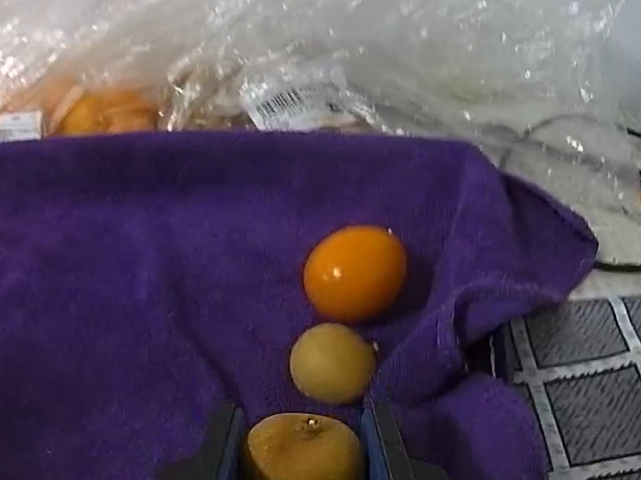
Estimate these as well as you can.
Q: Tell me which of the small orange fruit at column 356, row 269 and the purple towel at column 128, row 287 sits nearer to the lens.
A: Looks like the small orange fruit.
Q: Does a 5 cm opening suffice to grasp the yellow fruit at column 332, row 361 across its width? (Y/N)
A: Y
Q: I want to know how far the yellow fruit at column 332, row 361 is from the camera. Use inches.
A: Estimated at 5.9 in.
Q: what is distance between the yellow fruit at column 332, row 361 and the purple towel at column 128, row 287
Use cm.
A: I'd say 9.7 cm.
